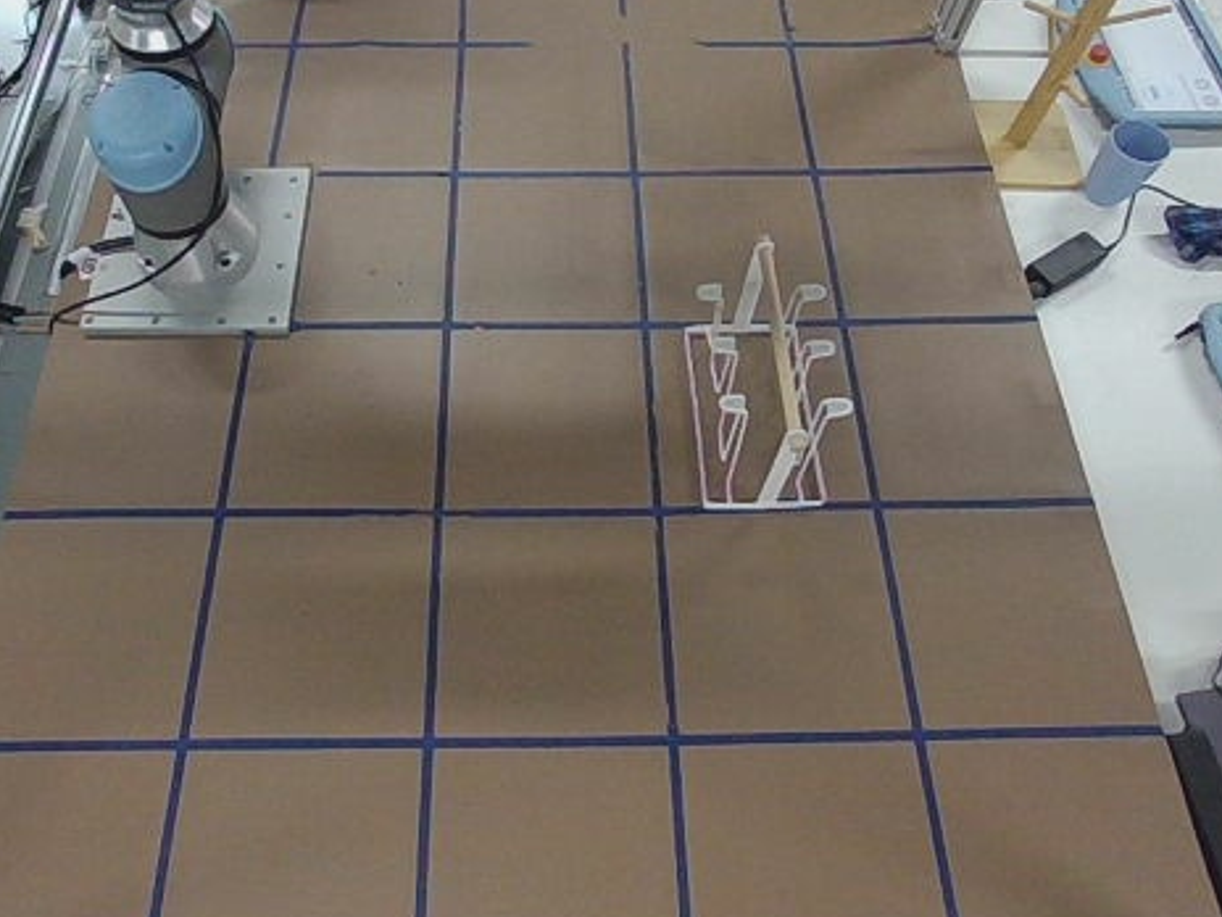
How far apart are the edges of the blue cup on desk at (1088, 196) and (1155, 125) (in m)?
0.122
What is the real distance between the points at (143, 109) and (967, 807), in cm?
108.5
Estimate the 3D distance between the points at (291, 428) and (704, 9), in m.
0.880
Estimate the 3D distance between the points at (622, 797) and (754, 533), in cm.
30.5
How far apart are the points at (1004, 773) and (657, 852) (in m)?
0.344
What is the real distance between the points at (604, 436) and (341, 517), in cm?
30.9
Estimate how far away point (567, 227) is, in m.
1.255
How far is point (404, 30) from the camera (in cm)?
143.9
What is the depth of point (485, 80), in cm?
138.7
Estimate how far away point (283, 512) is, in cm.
106.4
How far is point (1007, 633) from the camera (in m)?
0.991
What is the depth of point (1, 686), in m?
0.975
